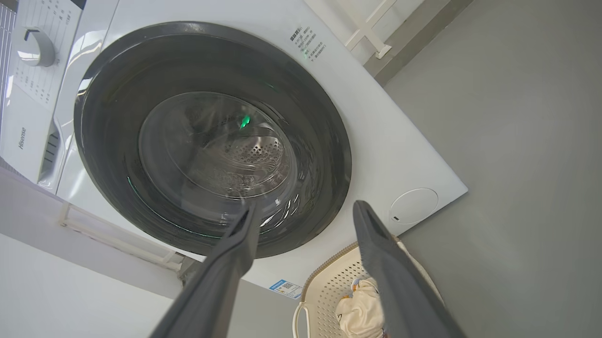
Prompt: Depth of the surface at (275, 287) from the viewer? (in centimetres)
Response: ~63.6 cm

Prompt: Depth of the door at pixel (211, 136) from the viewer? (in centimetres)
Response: ~42.6 cm

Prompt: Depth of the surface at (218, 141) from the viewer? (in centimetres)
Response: ~43.5 cm

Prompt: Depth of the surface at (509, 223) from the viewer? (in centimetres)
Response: ~39.9 cm

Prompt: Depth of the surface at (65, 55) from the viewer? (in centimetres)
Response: ~32.0 cm

